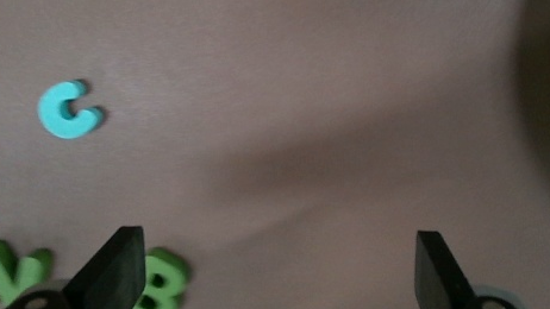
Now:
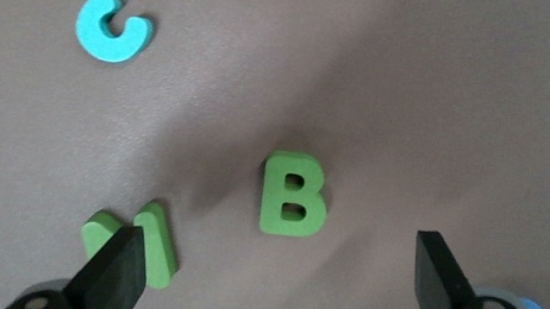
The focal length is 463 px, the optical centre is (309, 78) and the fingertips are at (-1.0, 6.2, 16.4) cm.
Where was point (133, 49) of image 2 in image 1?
[83, 130]
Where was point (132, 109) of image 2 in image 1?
[68, 175]
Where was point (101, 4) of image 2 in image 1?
[65, 90]
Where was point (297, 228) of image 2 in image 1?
out of view
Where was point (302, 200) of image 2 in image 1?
[161, 296]
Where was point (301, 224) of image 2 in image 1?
out of view
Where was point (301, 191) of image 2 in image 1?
[162, 290]
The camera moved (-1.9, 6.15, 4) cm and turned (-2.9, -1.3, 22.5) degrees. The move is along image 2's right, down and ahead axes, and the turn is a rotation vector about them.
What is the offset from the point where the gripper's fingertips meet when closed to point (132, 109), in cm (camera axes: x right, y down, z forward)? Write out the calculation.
Same point in image 1: (68, 175)
Lens distortion: small
With the camera's turn undone = (68, 175) rotated by (2.9, 1.3, -22.5) degrees = (134, 231)
Parallax in y = 231 - 109 = 122 px
Pixels from centre = 231 - 78 = 153 px
Depth = (focal length * move down - pixels from centre * move ahead) / parallax = (463 * 6.15 - 153 * 4) / 122 = (2847.45 - 612) / 122 = 2235.45 / 122 = 18.3 cm
Right of the camera = (x - centre x) * depth / focal length = (132 - 309) * 18.3 / 463 = -7.0 cm
Down from the camera = (y - centre y) * depth / focal length = (109 - 78) * 18.3 / 463 = 1.2 cm
Offset = (right, down, depth) - fingertips = (-7.0, 1.2, 18.3) - (-1.0, 6.2, 16.4) = (-6.0, -5.0, 1.9) cm
Between the fingers? no
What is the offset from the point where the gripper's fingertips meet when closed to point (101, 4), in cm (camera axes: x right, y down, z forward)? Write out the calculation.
Same point in image 1: (65, 90)
Lens distortion: small
With the camera's turn undone = (65, 90) rotated by (2.9, 1.3, -22.5) degrees = (97, 156)
Parallax in y = 156 - 4 = 152 px
Pixels from centre = 156 - 78 = 78 px
Depth = (focal length * move down - pixels from centre * move ahead) / parallax = (463 * 6.15 - 78 * 4) / 152 = (2847.45 - 312) / 152 = 2535.45 / 152 = 16.7 cm
Right of the camera = (x - centre x) * depth / focal length = (101 - 309) * 16.7 / 463 = -7.5 cm
Down from the camera = (y - centre y) * depth / focal length = (4 - 78) * 16.7 / 463 = -2.7 cm
Offset = (right, down, depth) - fingertips = (-7.5, -2.7, 16.7) - (-1.0, 6.2, 16.4) = (-6.5, -8.9, 0.3) cm
Between the fingers? no
